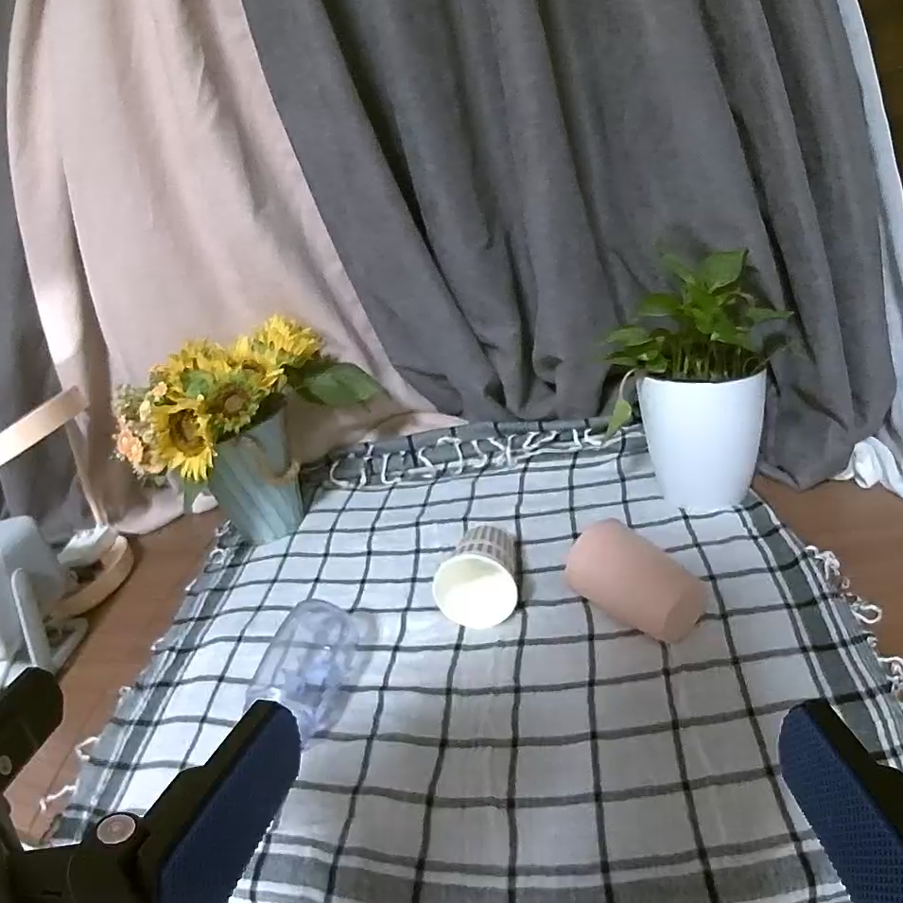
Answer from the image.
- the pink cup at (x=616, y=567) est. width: 2.6 inches
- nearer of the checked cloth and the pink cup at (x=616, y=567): the checked cloth
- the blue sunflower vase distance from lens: 25.5 inches
